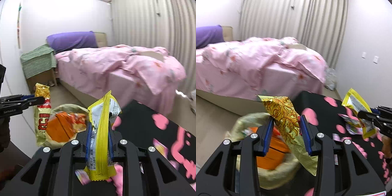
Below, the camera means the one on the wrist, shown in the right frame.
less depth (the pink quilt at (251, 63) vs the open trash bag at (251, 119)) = the open trash bag
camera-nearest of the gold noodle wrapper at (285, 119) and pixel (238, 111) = the gold noodle wrapper at (285, 119)
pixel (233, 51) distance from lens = 0.410m
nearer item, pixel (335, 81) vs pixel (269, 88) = pixel (269, 88)
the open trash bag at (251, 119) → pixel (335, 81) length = 1.985m
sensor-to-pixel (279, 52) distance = 0.556m
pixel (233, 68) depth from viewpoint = 0.432m
